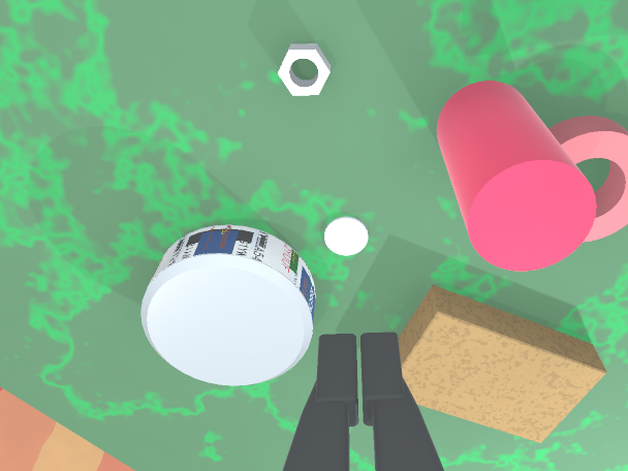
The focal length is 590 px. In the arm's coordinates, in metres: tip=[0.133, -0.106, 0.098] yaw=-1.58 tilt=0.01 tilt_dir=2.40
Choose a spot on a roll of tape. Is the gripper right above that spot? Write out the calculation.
Roll of tape: at (623, 175)
Going straight down, the gripper lands at: (353, 90)
Offset right in the picture ~ 0.122 m
Offset up in the picture ~ -0.038 m
Picture right, in the arm's axes = (cos(yaw), sin(yaw)) = (cos(-1.58), sin(-1.58)) = (-0.009, -1.000)
Picture up, in the arm's axes = (-sin(yaw), cos(yaw)) = (1.000, -0.009)
Move = offset right * picture right + offset up * picture up = 0.122 * (-0.009, -1.000) + (-0.038) * (1.000, -0.009) = (-0.039, -0.122) m
New position = tip + move = (0.133, -0.106) + (-0.039, -0.122) = (0.094, -0.228) m
Length of the move = sqrt((-0.039)**2 + (-0.122)**2) = 0.128 m
Lined up (within 0.02 m)? 0.128 >= 0.02, so no
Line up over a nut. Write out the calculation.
Nut: at (300, 84)
Going straight down, the gripper lands at: (353, 90)
Offset right in the picture ~ -0.023 m
Offset up in the picture ~ 0.006 m
Picture right, in the arm's axes = (cos(yaw), sin(yaw)) = (cos(-1.58), sin(-1.58)) = (-0.009, -1.000)
Picture up, in the arm's axes = (-sin(yaw), cos(yaw)) = (1.000, -0.009)
Move = offset right * picture right + offset up * picture up = -0.023 * (-0.009, -1.000) + 0.006 * (1.000, -0.009) = (0.006, 0.023) m
New position = tip + move = (0.133, -0.106) + (0.006, 0.023) = (0.139, -0.083) m
Length of the move = sqrt(0.006**2 + 0.023**2) = 0.024 m
Lined up already (within 0.02 m)? 0.024 >= 0.02, so no
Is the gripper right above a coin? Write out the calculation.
Coin: at (346, 236)
Going straight down, the gripper lands at: (353, 90)
Offset right in the picture ~ -0.006 m
Offset up in the picture ~ -0.075 m
Picture right, in the arm's axes = (cos(yaw), sin(yaw)) = (cos(-1.58), sin(-1.58)) = (-0.009, -1.000)
Picture up, in the arm's axes = (-sin(yaw), cos(yaw)) = (1.000, -0.009)
Move = offset right * picture right + offset up * picture up = -0.006 * (-0.009, -1.000) + (-0.075) * (1.000, -0.009) = (-0.075, 0.007) m
New position = tip + move = (0.133, -0.106) + (-0.075, 0.007) = (0.058, -0.099) m
Length of the move = sqrt((-0.075)**2 + 0.007**2) = 0.075 m
Lined up (within 0.02 m)? 0.075 >= 0.02, so no
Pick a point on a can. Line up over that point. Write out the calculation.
Can: at (230, 306)
Going straight down, the gripper lands at: (353, 90)
Offset right in the picture ~ -0.062 m
Offset up in the picture ~ -0.093 m
Picture right, in the arm's axes = (cos(yaw), sin(yaw)) = (cos(-1.58), sin(-1.58)) = (-0.009, -1.000)
Picture up, in the arm's axes = (-sin(yaw), cos(yaw)) = (1.000, -0.009)
Move = offset right * picture right + offset up * picture up = -0.062 * (-0.009, -1.000) + (-0.093) * (1.000, -0.009) = (-0.092, 0.063) m
New position = tip + move = (0.133, -0.106) + (-0.092, 0.063) = (0.041, -0.043) m
Length of the move = sqrt((-0.092)**2 + 0.063**2) = 0.112 m
Lined up already (within 0.02 m)? 0.112 >= 0.02, so no
